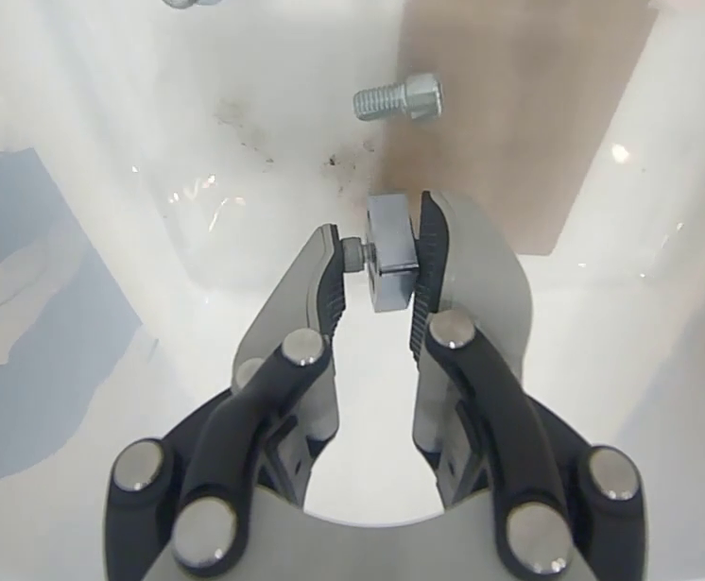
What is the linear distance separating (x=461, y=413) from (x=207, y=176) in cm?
9.4

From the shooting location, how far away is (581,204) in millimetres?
143

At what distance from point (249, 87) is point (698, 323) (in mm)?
191

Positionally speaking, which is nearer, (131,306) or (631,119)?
(631,119)

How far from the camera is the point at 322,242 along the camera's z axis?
0.387ft

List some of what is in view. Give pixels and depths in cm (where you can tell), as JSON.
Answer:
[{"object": "clear plastic bin", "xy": [28, 281]}, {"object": "brown card sheet", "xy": [534, 31], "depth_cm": 10.1}, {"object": "stud", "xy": [393, 265], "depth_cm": 11.8}]

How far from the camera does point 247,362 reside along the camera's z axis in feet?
0.296

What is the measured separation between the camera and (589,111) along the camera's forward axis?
0.118 meters

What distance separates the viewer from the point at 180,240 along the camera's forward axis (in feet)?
0.483

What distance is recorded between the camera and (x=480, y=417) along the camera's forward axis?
76mm

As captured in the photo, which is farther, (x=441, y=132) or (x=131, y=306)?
(x=131, y=306)

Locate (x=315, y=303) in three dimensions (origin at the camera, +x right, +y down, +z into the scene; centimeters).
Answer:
(-0.7, 0.2, 10.2)

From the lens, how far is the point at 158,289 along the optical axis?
164mm

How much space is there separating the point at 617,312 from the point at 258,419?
16.7cm

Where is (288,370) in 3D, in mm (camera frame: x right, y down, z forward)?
(-11, 14, 87)

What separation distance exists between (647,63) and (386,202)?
77 millimetres

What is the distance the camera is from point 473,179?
0.438 ft

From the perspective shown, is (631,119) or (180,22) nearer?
(180,22)
